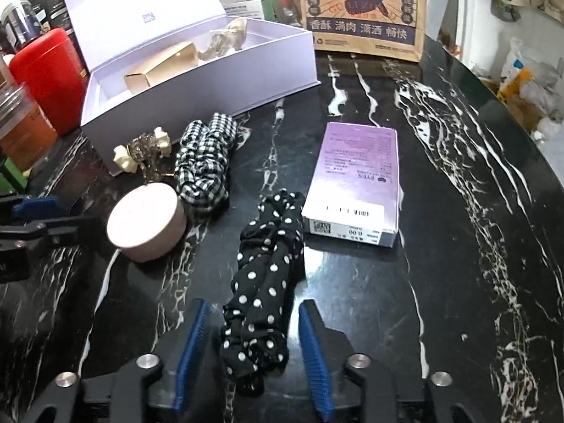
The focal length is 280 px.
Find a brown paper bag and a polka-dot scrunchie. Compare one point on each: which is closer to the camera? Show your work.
Brown paper bag: at (356, 2), depth ≈ 23.4 cm
Polka-dot scrunchie: at (270, 247), depth ≈ 13.2 cm
Comparison: 13.2 < 23.4
Closer: polka-dot scrunchie
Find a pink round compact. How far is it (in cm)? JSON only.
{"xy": [148, 222], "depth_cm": 15.5}
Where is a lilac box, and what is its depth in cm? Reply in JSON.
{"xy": [351, 201], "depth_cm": 14.1}
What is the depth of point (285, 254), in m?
0.128
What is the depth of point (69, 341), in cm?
14.1
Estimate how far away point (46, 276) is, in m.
0.177
